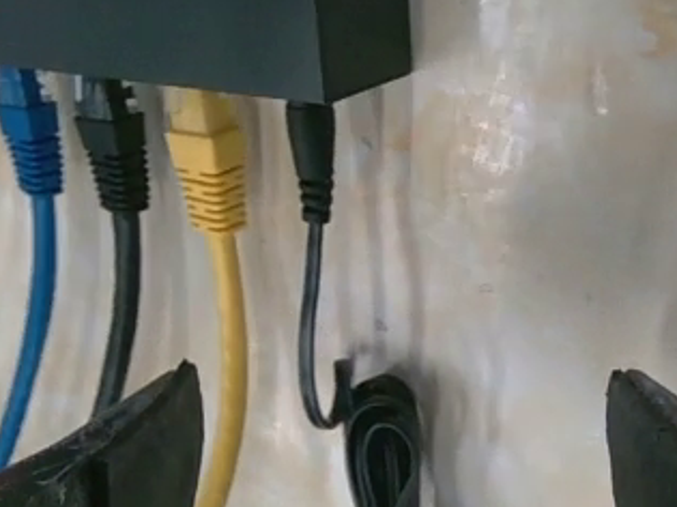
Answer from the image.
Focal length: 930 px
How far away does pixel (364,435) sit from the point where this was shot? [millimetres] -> 184
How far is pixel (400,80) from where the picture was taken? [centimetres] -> 16.9
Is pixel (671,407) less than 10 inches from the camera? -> Yes
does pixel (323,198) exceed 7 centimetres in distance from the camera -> Yes
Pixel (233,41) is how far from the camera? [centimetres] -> 15.7
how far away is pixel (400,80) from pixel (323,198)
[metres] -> 0.026
